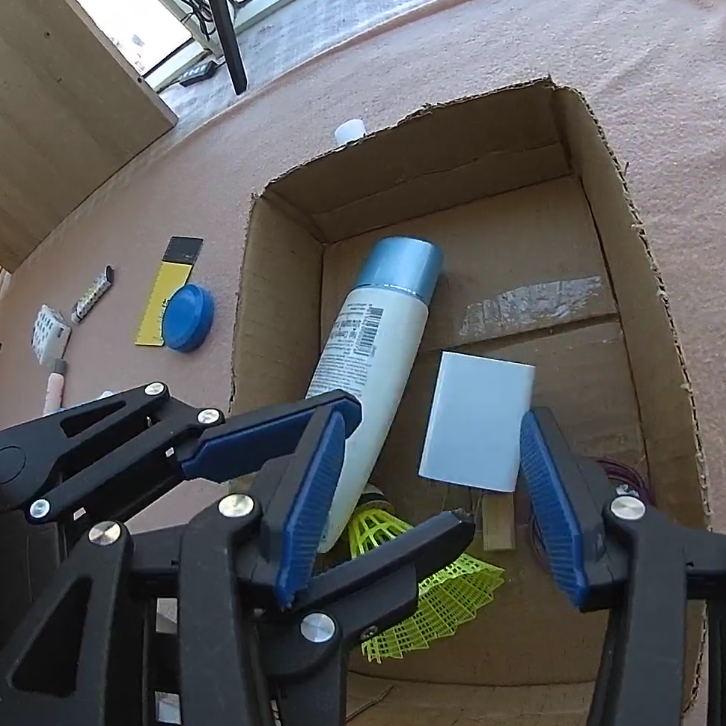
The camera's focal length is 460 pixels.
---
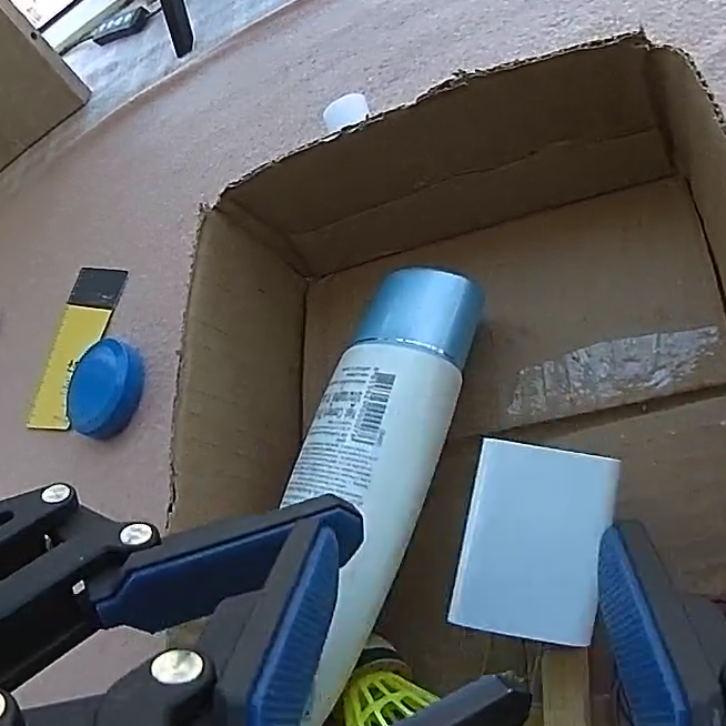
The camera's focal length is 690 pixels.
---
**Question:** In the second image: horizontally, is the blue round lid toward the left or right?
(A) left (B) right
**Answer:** A

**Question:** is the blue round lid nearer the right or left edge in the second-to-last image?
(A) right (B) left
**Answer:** B

